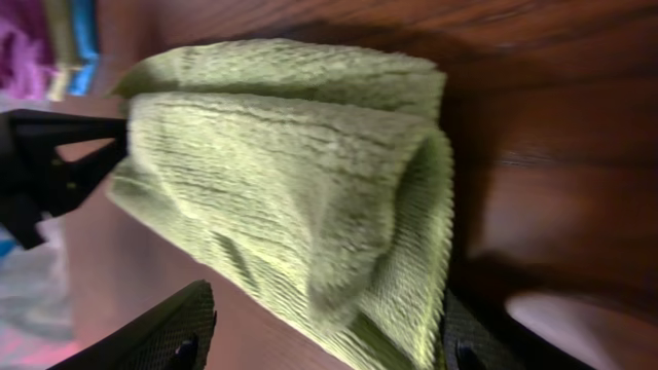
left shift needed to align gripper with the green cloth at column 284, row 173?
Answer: Yes
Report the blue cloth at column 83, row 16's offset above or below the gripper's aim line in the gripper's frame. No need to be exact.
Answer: Go 9 cm up.
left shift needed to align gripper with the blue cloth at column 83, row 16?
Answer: Yes
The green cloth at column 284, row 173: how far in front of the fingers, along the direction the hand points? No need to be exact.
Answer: 2 cm in the pointing direction.
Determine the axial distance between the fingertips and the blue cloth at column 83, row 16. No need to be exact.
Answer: 34 cm more.
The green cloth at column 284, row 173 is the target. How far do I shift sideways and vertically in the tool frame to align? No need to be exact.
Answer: You'd move 1 cm left and 3 cm up.
